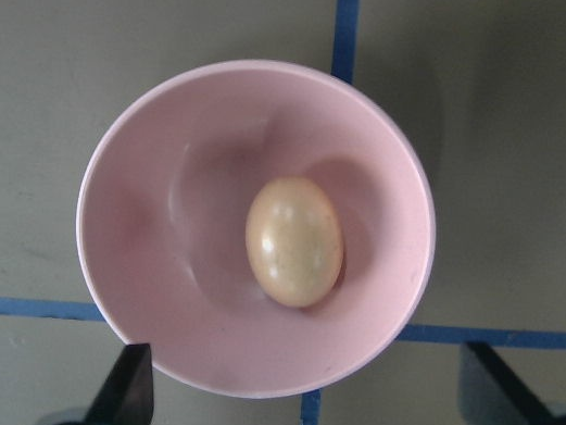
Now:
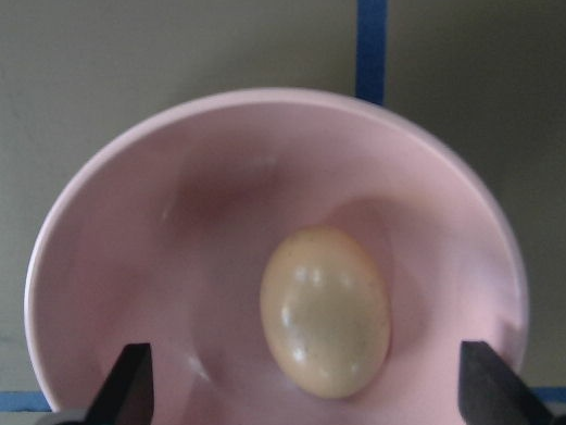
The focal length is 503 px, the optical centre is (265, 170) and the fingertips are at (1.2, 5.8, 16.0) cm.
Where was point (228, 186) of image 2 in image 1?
[230, 141]
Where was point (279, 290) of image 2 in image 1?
[260, 221]
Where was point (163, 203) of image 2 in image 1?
[180, 149]
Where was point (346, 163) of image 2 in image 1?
[319, 129]
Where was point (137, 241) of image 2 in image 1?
[158, 176]
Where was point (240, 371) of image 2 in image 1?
[226, 282]
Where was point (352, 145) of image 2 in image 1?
[326, 114]
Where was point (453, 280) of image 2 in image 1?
[391, 229]
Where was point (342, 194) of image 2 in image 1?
[315, 154]
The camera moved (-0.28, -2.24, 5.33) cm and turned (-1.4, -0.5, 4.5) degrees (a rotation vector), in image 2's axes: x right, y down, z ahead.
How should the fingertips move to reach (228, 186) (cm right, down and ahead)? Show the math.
Match in image 1: (230, 141)
Lens distortion: small
With the camera's turn undone = (230, 141) rotated by (1.4, 0.5, -4.5) degrees = (232, 131)
Shift in y = 131 - 186 = -55 px
Pixels from centre = 131 - 170 = -39 px
Depth = (focal length · move down - pixels from centre · move ahead) / shift = (503 · (-2.24) - (-39) · 5.33) / (-55) = (-1126.72 - (-207.87)) / (-55) = -918.85 / (-55) = 16.7 cm
Right of the camera = (x - centre x) · depth / focal length = (228 - 265) · 16.7 / 503 = -1.2 cm
Down from the camera = (y - centre y) · depth / focal length = (186 - 170) · 16.7 / 503 = 0.5 cm
From the fingertips = (right, down, depth) - fingertips = (-1.2, 0.5, 16.7) - (1.2, 5.8, 16.0) = (-2.4, -5.3, 0.7) cm
Between the fingers? no
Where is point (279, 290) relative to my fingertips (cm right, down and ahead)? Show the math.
Match in image 1: (260, 221)
Lens distortion: small
With the camera's turn undone = (260, 221) rotated by (1.4, 0.5, -4.5) degrees = (268, 209)
Shift in y = 209 - 290 = -81 px
Pixels from centre = 209 - 170 = 39 px
Depth = (focal length · move down - pixels from centre · move ahead) / shift = (503 · (-2.24) - 39 · 5.33) / (-81) = (-1126.72 - 207.87) / (-81) = -1334.59 / (-81) = 16.5 cm
Right of the camera = (x - centre x) · depth / focal length = (279 - 265) · 16.5 / 503 = 0.5 cm
Down from the camera = (y - centre y) · depth / focal length = (290 - 170) · 16.5 / 503 = 3.9 cm
From the fingertips = (right, down, depth) - fingertips = (0.5, 3.9, 16.5) - (1.2, 5.8, 16.0) = (-0.7, -1.9, 0.5) cm
Between the fingers? no
